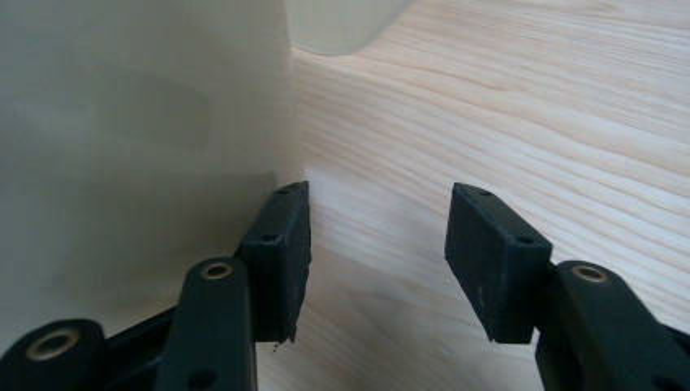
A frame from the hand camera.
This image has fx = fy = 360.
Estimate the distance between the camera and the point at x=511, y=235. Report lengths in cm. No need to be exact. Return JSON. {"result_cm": 7}
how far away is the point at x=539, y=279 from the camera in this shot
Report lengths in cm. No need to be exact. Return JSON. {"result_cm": 7}
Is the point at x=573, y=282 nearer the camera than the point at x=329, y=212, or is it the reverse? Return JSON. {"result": "point at x=573, y=282"}
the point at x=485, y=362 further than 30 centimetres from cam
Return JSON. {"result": false}
